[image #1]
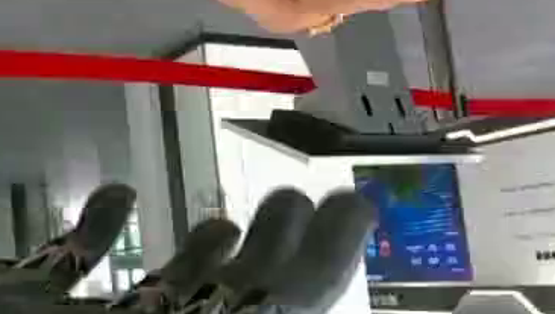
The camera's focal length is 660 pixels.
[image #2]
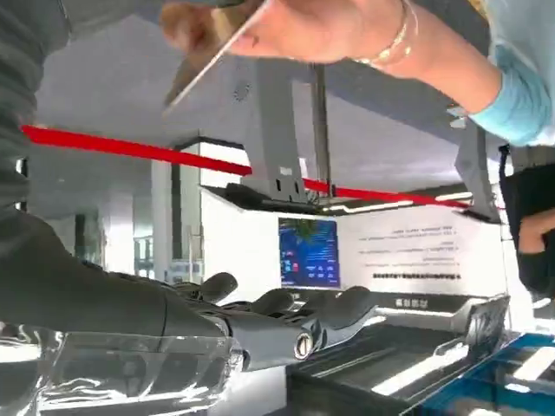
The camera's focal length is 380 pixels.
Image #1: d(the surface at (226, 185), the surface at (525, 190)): 4.64 meters
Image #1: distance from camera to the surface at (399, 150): 1.30 meters
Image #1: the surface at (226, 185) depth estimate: 3.26 meters
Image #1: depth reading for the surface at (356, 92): 1.33 meters
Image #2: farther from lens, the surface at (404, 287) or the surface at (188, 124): the surface at (404, 287)
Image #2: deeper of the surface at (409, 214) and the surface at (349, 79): the surface at (409, 214)
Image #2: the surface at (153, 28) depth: 1.84 meters
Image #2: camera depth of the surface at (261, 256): 3.65 meters
